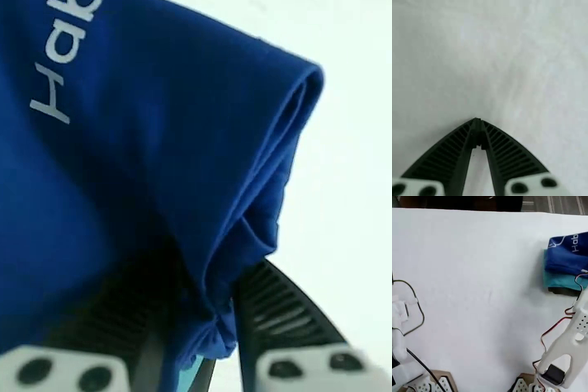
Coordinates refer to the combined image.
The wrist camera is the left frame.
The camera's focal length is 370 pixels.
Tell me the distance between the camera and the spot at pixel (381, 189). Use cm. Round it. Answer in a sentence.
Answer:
The spot at pixel (381, 189) sits 28 centimeters from the camera.
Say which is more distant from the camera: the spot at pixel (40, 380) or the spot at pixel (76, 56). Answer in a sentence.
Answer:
Of the spot at pixel (40, 380) and the spot at pixel (76, 56), the more remote from the camera is the spot at pixel (76, 56).
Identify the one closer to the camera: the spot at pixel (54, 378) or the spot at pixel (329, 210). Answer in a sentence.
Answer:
Between the spot at pixel (329, 210) and the spot at pixel (54, 378), the nearer to the camera turns out to be the spot at pixel (54, 378).
